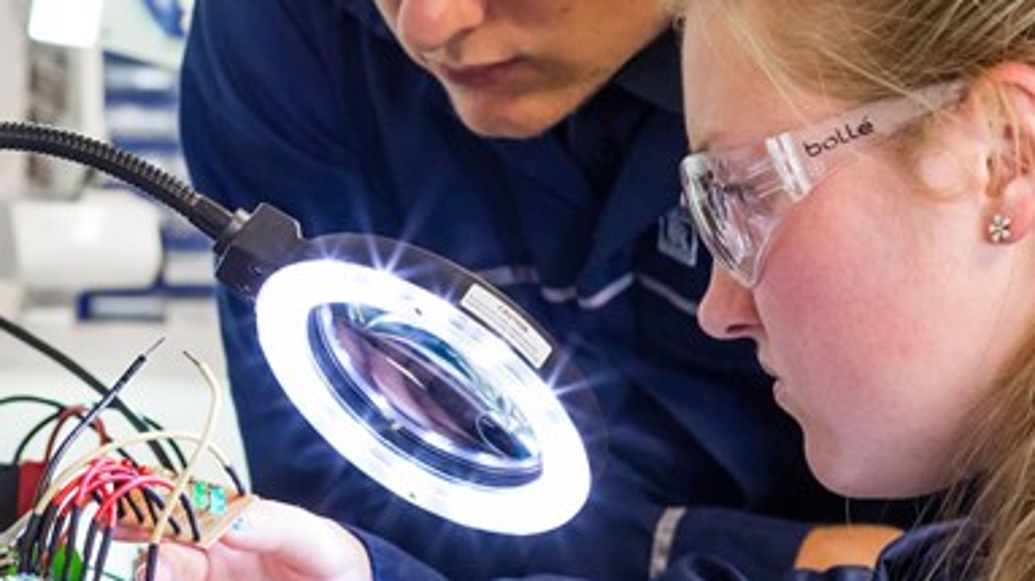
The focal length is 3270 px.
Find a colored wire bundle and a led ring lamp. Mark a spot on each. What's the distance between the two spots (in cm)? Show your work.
Colored wire bundle: at (106, 495), depth ≈ 100.9 cm
Led ring lamp: at (320, 341), depth ≈ 97.8 cm
Gap across the image ≈ 8.3 cm
Depth gap = 100.9 - 97.8 = 3.1 cm
Straight-line distance = √(gap across the image² + depth gap²) = √(8.3² + 3.1²) = 8.9 cm
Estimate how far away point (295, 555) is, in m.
1.079
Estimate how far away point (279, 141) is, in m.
1.389
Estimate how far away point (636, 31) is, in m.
1.272
